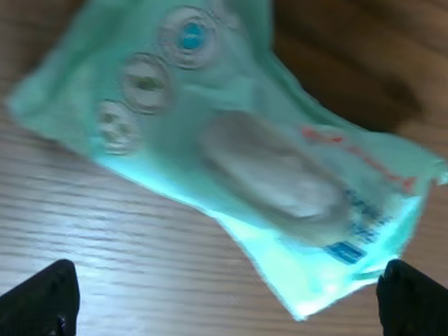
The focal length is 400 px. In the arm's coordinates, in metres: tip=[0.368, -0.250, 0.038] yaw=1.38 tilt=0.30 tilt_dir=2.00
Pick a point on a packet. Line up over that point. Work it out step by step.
Packet: at (236, 155)
Where the gripper would land: (191, 204)
Error right in the picture ≈ 0.007 m
Error up in the picture ≈ 0.028 m
Picture right, in the arm's axes = (cos(yaw), sin(yaw)) = (cos(1.38), sin(1.38)) = (0.190, 0.982)
Picture up, in the arm's axes = (-sin(yaw), cos(yaw)) = (-0.982, 0.190)
Move = error right × picture right + error up × picture up = 0.007 × (0.190, 0.982) + 0.028 × (-0.982, 0.190) = (-0.026, 0.012) m
New position = tip + move = (0.368, -0.250) + (-0.026, 0.012) = (0.342, -0.238) m
Distance to move = √((-0.026)² + 0.012²) = 0.029 m
Lined up already (within 0.02 m)? 0.029 ≥ 0.02, so no
